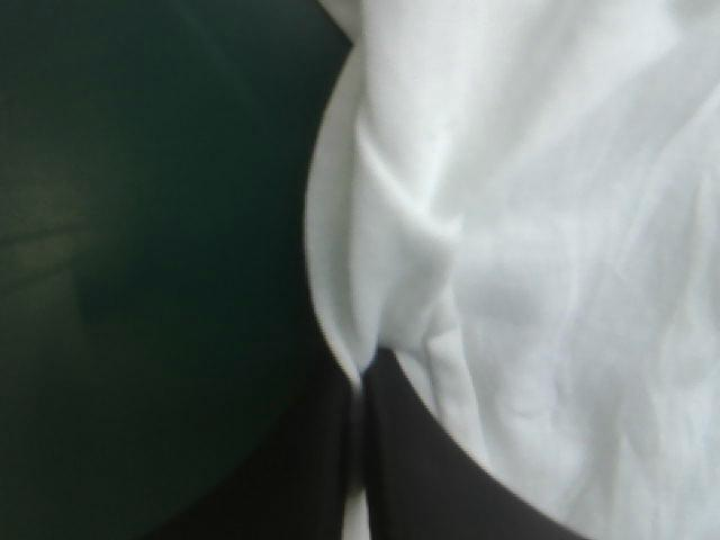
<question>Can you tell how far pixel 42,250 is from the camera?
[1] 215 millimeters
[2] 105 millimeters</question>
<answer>2</answer>
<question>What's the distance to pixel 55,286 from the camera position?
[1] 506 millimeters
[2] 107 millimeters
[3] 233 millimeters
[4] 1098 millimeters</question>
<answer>2</answer>
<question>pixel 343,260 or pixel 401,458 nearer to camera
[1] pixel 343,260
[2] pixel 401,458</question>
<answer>2</answer>
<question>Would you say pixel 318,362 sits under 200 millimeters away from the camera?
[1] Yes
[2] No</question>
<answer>1</answer>
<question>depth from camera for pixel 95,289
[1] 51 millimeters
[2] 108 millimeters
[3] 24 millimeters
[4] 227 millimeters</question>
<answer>2</answer>
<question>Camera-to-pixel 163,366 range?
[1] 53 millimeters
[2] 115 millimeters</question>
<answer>2</answer>
